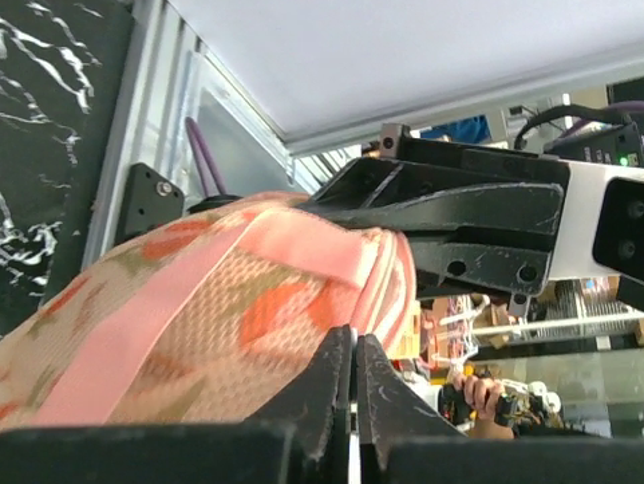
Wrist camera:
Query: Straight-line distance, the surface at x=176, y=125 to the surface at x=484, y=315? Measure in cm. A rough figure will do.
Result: 348 cm
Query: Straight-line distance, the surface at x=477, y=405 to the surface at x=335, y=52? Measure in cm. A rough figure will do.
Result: 73 cm
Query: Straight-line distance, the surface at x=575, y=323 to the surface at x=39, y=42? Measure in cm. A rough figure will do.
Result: 366 cm
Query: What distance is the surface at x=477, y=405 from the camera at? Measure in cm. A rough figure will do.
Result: 102 cm
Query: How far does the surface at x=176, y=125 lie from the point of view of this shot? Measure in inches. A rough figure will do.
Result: 23 in
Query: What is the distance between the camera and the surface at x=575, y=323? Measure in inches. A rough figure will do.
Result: 136 in
